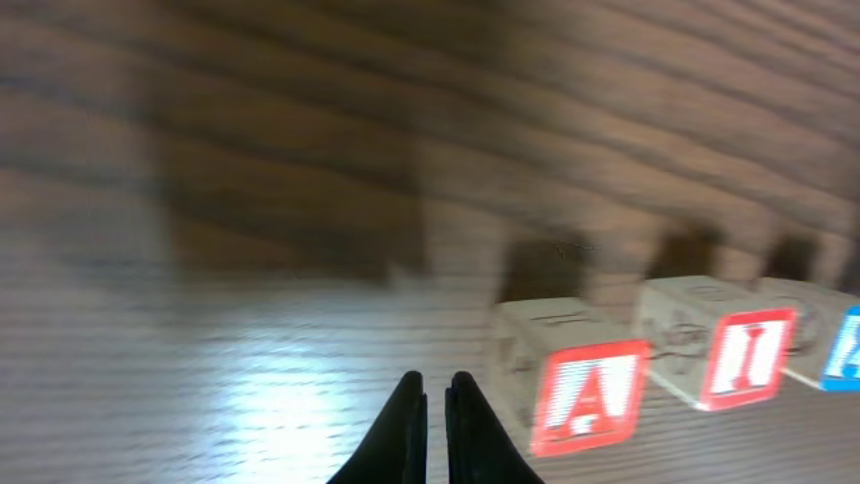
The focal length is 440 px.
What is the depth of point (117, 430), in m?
0.103
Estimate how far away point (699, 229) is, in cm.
14.9
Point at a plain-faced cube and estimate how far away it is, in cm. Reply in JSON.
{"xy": [825, 344], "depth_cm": 14.2}
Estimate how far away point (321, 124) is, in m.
0.102
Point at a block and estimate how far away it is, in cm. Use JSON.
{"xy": [569, 358], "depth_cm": 10.4}
